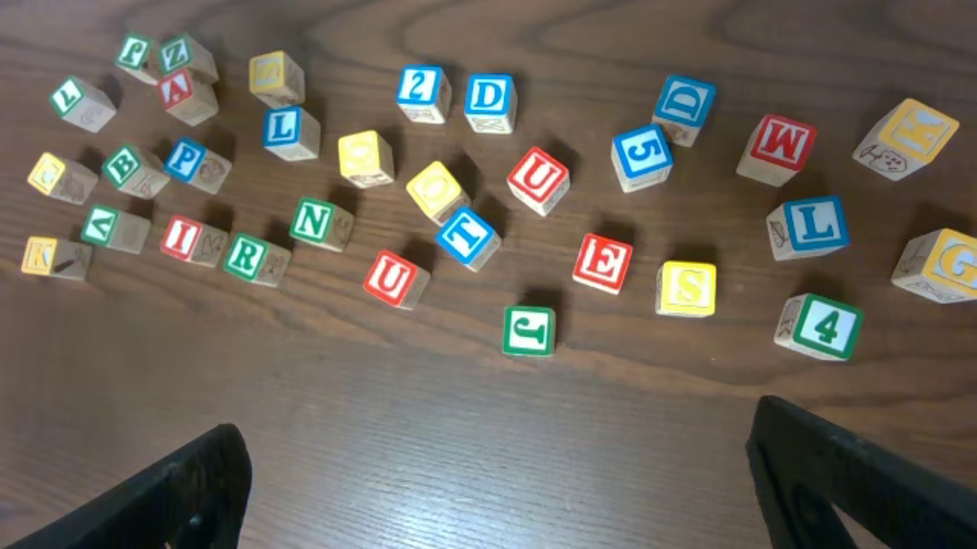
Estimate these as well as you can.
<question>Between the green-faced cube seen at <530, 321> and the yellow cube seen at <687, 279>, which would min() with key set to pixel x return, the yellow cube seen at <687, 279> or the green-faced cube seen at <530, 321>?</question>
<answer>the green-faced cube</answer>
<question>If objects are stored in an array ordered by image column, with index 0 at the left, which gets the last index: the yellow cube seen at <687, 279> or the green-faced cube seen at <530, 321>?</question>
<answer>the yellow cube</answer>
